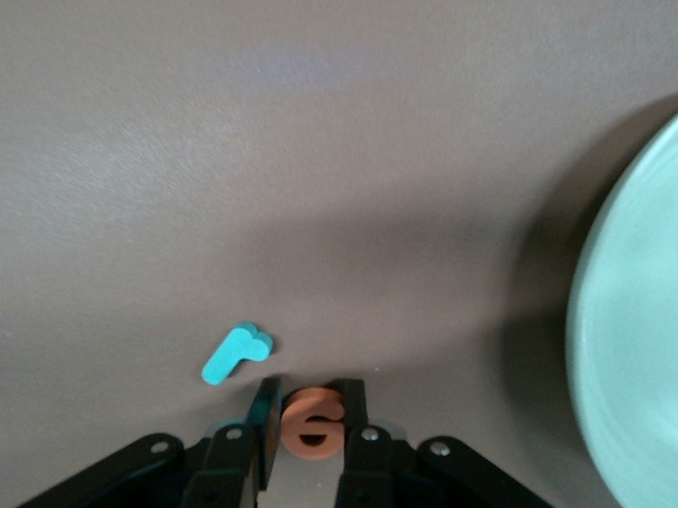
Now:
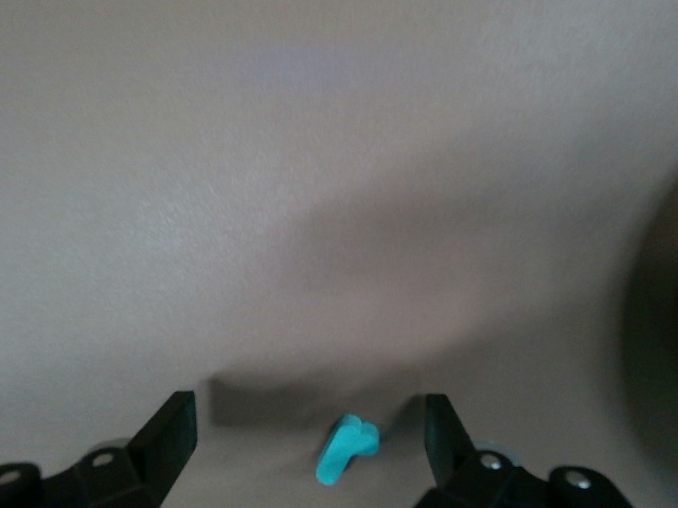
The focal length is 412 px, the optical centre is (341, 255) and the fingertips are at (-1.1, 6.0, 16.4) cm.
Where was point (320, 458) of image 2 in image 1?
[209, 356]
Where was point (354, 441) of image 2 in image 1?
[244, 345]
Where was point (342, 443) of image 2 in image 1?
[233, 345]
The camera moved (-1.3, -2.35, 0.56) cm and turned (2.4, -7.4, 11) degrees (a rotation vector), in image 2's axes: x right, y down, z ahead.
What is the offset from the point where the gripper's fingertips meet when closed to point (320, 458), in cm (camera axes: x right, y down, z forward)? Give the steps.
Same point in image 1: (209, 356)
Lens distortion: small
Without the rotation = (209, 356) rotated by (-2.4, 7.4, -11) degrees = (287, 389)
Shift in y = 389 - 458 = -69 px
Pixels from centre = 389 - 255 = 134 px
Depth = (focal length · move down - pixels from centre · move ahead) / shift = (412 · (-2.35) - 134 · 0.56) / (-69) = (-968.2 - 75.04) / (-69) = -1043.24 / (-69) = 15.1 cm
Right of the camera = (x - centre x) · depth / focal length = (320 - 341) · 15.1 / 412 = -0.8 cm
Down from the camera = (y - centre y) · depth / focal length = (458 - 255) · 15.1 / 412 = 7.4 cm
Offset = (right, down, depth) - fingertips = (-0.8, 7.4, 15.1) - (-1.1, 6.0, 16.4) = (0.3, 1.4, -1.3) cm
Between the fingers? maybe
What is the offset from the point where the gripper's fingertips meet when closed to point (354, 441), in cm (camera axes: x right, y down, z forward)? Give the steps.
Same point in image 1: (244, 345)
Lens distortion: small
Without the rotation = (244, 345) rotated by (-2.4, 7.4, -11) degrees = (318, 373)
Shift in y = 373 - 441 = -68 px
Pixels from centre = 373 - 255 = 118 px
Depth = (focal length · move down - pixels from centre · move ahead) / shift = (412 · (-2.35) - 118 · 0.56) / (-68) = (-968.2 - 66.08) / (-68) = -1034.28 / (-68) = 15.2 cm
Right of the camera = (x - centre x) · depth / focal length = (354 - 341) · 15.2 / 412 = 0.5 cm
Down from the camera = (y - centre y) · depth / focal length = (441 - 255) · 15.2 / 412 = 6.9 cm
Offset = (right, down, depth) - fingertips = (0.5, 6.9, 15.2) - (-1.1, 6.0, 16.4) = (1.6, 0.9, -1.2) cm
Between the fingers? yes
